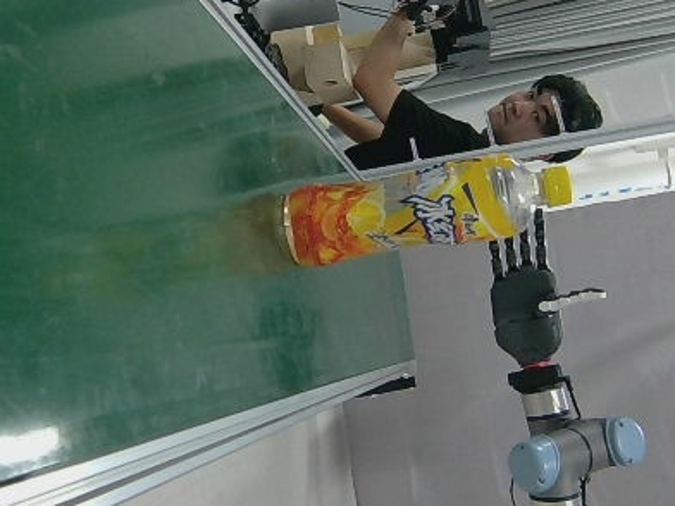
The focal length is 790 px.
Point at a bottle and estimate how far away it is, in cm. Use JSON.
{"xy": [472, 200], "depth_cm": 63.6}
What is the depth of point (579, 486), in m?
1.195
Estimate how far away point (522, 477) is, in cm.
118.8
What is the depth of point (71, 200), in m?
0.297
